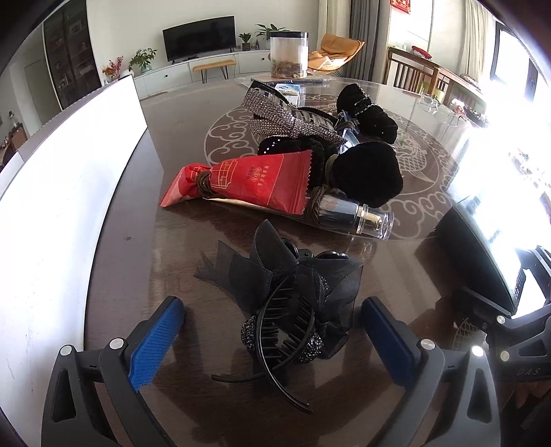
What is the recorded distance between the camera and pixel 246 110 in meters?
0.272

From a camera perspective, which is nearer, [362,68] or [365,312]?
[365,312]

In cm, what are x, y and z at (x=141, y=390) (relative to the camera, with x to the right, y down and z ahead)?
(-7.6, 8.9, 8.3)

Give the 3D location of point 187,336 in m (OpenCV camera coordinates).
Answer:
(-0.047, 0.056, 0.105)

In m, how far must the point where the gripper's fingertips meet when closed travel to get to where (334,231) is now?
0.060

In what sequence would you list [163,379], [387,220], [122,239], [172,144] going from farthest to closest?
[172,144], [122,239], [387,220], [163,379]

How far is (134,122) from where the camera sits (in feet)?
0.728

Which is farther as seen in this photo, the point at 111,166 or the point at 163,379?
the point at 111,166

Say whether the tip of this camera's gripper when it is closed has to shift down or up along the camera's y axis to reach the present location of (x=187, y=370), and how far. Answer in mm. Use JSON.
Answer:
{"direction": "down", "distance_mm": 38}

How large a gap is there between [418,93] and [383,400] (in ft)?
8.359

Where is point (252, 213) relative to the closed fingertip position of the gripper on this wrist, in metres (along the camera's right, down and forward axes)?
(-0.013, -0.054, 0.024)

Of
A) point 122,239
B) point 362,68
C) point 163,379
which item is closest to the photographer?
point 163,379

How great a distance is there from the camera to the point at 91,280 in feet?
0.399

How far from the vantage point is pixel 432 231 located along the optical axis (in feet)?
0.471

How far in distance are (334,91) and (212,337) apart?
464 millimetres

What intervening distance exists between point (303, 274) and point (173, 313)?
0.224 ft

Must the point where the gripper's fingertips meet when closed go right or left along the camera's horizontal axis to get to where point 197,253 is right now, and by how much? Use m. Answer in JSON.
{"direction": "left", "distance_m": 0.048}

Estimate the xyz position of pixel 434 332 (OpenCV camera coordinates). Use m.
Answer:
(0.109, 0.062, 0.098)

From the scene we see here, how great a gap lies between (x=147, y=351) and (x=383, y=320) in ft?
0.343

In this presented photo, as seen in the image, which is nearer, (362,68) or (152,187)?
(152,187)

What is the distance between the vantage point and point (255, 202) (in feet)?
0.378

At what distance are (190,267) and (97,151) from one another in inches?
6.11

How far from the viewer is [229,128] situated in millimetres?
236

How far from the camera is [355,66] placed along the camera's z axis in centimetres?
176.9

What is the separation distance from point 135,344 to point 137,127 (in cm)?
29.9

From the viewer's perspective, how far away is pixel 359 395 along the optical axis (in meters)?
0.083

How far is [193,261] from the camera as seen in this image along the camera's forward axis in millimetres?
132
